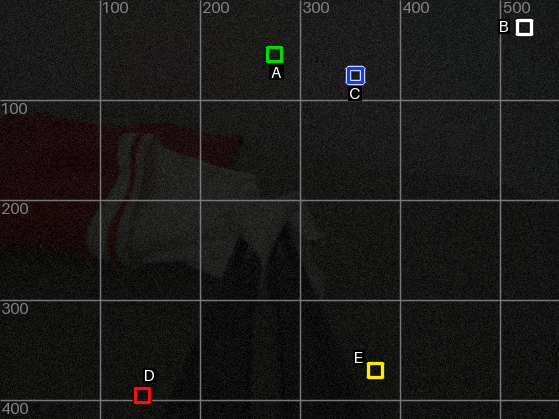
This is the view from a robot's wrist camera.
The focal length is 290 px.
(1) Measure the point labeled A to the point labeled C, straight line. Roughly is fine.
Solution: 12 centimeters
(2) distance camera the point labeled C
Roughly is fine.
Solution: 42 centimeters
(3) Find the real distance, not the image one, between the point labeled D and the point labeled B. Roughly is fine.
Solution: 55 centimeters
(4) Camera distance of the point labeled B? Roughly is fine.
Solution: 36 centimeters
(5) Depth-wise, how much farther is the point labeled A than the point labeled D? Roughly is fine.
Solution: 26 centimeters
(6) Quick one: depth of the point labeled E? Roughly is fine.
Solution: 18 centimeters
